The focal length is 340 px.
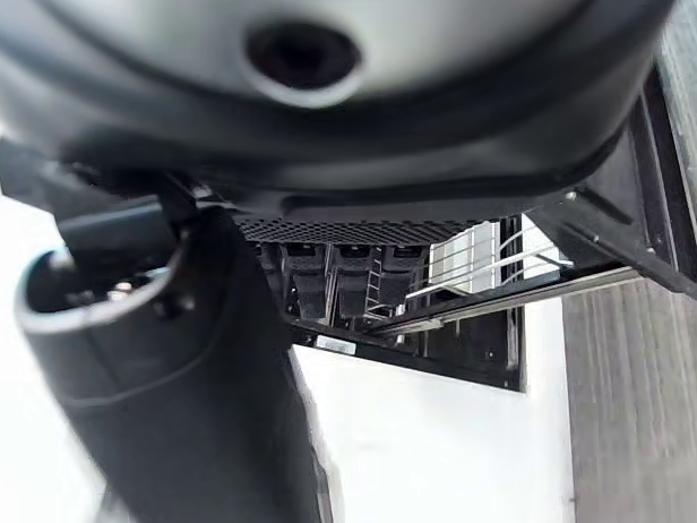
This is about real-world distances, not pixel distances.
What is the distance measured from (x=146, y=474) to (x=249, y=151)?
0.054 m

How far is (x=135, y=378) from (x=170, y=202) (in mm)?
26

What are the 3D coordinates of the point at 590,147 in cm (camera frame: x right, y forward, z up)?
(4.0, 5.8, 1.9)

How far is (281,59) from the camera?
4.5 cm

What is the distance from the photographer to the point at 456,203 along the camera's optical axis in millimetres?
65

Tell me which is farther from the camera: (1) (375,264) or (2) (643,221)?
(2) (643,221)

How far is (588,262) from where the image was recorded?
289 millimetres

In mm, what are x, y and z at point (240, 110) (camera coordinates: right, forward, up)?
(-15, 48, 21)

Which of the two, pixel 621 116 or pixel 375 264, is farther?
pixel 375 264

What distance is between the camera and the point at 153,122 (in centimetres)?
4.7

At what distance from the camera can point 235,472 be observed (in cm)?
5.8

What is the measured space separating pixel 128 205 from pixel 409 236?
71 mm

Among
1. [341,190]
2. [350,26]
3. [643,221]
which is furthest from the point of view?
[643,221]

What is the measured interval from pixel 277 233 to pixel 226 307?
5.5 cm

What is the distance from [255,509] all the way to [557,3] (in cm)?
9.0

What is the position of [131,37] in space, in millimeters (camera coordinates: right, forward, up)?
(-25, 40, 26)

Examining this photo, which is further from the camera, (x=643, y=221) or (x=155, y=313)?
(x=643, y=221)

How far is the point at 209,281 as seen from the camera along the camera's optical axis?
0.174ft

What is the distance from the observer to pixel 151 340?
0.047 m

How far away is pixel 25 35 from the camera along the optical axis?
0.040m

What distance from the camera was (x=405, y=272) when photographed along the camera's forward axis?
0.509 ft

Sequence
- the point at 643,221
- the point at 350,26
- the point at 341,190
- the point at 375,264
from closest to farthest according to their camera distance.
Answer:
the point at 350,26
the point at 341,190
the point at 375,264
the point at 643,221

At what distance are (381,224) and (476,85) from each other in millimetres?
46
